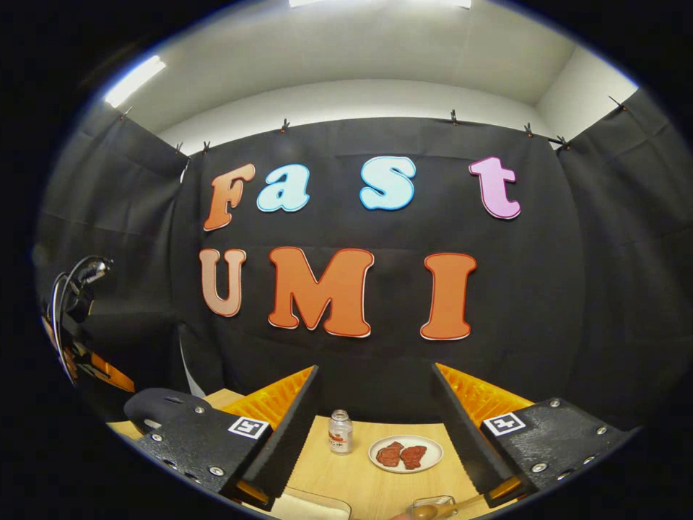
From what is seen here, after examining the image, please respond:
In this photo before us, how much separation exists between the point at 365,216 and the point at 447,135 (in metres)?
0.502

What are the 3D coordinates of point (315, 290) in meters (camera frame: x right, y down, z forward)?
(-0.099, 0.108, 0.709)

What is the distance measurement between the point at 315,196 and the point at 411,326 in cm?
57.0

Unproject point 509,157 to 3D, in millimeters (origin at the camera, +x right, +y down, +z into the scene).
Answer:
(606, -459, 635)

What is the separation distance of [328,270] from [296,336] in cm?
27.3

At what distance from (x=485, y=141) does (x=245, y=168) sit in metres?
0.977

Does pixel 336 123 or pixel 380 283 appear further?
pixel 336 123

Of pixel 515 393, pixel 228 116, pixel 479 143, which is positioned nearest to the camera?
pixel 515 393

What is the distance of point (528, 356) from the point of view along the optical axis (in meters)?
0.523

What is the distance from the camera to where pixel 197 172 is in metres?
0.914

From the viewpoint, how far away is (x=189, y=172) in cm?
92.1

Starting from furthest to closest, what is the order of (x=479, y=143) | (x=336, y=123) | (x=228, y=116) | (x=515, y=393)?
(x=228, y=116) > (x=336, y=123) > (x=479, y=143) > (x=515, y=393)

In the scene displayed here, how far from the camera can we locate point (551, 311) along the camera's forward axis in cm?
52.3

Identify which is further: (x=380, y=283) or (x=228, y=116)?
(x=228, y=116)

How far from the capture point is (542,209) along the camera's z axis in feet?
1.888

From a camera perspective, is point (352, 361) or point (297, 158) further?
point (297, 158)

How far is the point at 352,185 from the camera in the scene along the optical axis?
28.73 inches

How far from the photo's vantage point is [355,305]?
26.59 inches

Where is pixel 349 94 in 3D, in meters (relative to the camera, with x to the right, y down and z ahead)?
(-0.020, -1.114, 1.032)

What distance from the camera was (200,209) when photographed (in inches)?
34.55

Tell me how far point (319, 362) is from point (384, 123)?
1030mm

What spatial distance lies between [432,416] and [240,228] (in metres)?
1.027

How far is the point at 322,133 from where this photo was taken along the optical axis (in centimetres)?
80.3
